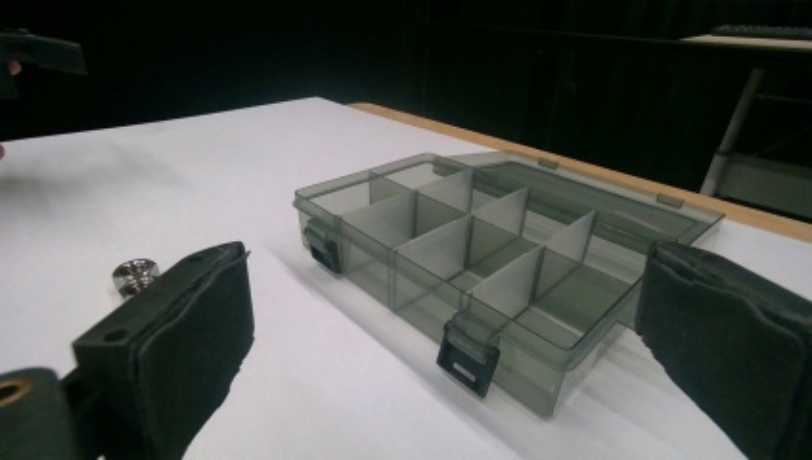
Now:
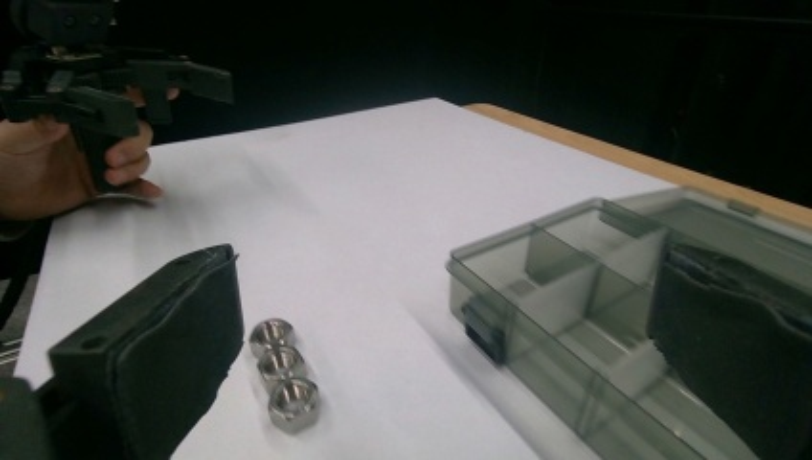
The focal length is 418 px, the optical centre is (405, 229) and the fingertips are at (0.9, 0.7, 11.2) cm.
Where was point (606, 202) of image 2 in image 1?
[438, 157]
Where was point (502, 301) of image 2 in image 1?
[331, 218]
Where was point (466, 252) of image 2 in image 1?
[311, 191]
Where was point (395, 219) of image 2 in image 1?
[264, 187]
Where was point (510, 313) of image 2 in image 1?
[337, 225]
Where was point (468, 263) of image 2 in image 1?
[314, 200]
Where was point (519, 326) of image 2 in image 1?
[347, 236]
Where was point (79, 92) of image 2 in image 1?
out of view
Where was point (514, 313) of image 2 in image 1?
[340, 224]
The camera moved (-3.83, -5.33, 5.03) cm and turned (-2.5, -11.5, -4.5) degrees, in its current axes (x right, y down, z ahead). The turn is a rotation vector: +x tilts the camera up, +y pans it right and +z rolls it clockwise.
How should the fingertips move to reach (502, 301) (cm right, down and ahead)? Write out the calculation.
Match in image 1: (331, 218)
Lens distortion: small
Corrected for the turn = (331, 218) rotated by (2.5, 11.5, 4.5) degrees = (417, 198)
Shift in y = 198 - 301 = -103 px
Pixels from centre = 198 - 229 = -31 px
Depth = (focal length * move down - pixels from centre * move ahead) / shift = (418 * (-5.33) - (-31) * 5.03) / (-103) = (-2227.94 - (-155.93)) / (-103) = -2072.01 / (-103) = 20.1 cm
Right of the camera = (x - centre x) * depth / focal length = (502 - 405) * 20.1 / 418 = 4.7 cm
Down from the camera = (y - centre y) * depth / focal length = (301 - 229) * 20.1 / 418 = 3.5 cm
Offset = (right, down, depth) - fingertips = (4.7, 3.5, 20.1) - (0.9, 0.7, 11.2) = (3.8, 2.8, 8.9) cm
Would the fingertips close on that exact spot? no
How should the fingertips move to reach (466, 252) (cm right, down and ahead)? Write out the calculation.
Match in image 1: (311, 191)
Lens distortion: small
Corrected for the turn = (311, 191) rotated by (2.5, 11.5, 4.5) degrees = (400, 170)
Shift in y = 170 - 252 = -82 px
Pixels from centre = 170 - 229 = -59 px
Depth = (focal length * move down - pixels from centre * move ahead) / shift = (418 * (-5.33) - (-59) * 5.03) / (-82) = (-2227.94 - (-296.77)) / (-82) = -1931.17 / (-82) = 23.6 cm
Right of the camera = (x - centre x) * depth / focal length = (466 - 405) * 23.6 / 418 = 3.4 cm
Down from the camera = (y - centre y) * depth / focal length = (252 - 229) * 23.6 / 418 = 1.3 cm
Offset = (right, down, depth) - fingertips = (3.4, 1.3, 23.6) - (0.9, 0.7, 11.2) = (2.5, 0.6, 12.4) cm
Would the fingertips close on that exact spot? no
